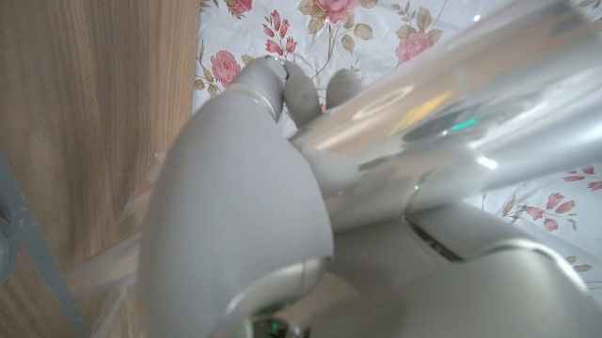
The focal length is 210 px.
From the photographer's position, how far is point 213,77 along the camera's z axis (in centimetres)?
40.4

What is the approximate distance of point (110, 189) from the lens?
0.334 m

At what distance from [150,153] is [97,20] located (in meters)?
0.197

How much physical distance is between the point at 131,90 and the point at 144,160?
11.9 cm

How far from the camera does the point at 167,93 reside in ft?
1.176

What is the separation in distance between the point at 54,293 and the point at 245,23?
490 mm

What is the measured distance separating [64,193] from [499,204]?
0.649 m

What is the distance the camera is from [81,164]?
27.8 cm

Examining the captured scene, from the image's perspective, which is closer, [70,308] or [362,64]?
[362,64]

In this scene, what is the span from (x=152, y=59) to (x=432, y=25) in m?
0.389

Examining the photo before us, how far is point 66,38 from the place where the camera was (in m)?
0.212

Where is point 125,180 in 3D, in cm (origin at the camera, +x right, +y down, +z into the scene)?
(-28.8, 1.1, 35.4)

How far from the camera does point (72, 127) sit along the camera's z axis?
0.818 ft

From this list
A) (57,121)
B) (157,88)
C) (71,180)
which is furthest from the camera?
(157,88)

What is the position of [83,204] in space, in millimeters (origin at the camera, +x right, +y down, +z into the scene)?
(-309, 40, 305)

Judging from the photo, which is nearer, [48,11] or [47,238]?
[48,11]

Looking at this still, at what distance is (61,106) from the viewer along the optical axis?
23.2 centimetres

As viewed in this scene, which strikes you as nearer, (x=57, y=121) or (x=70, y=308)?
(x=57, y=121)

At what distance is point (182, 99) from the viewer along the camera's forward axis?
0.394 metres

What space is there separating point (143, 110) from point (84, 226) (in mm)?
187

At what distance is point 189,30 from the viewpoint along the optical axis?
34.5 cm

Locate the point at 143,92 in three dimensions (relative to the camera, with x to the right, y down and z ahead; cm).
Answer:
(-23.0, -11.3, 31.5)

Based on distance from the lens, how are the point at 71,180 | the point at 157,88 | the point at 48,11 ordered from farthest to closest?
the point at 157,88 → the point at 71,180 → the point at 48,11
